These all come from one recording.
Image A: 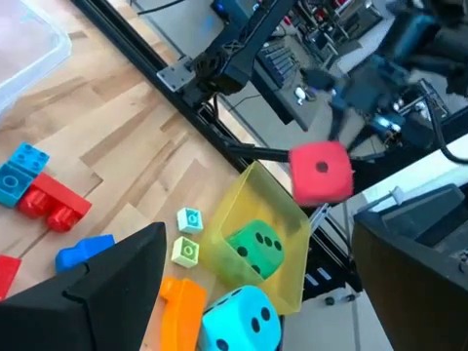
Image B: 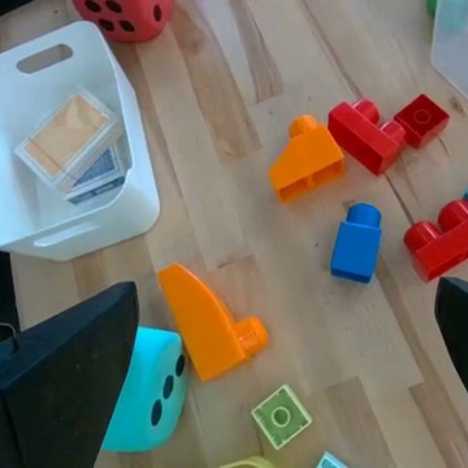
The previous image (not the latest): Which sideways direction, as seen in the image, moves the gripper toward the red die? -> right
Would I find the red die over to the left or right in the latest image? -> left
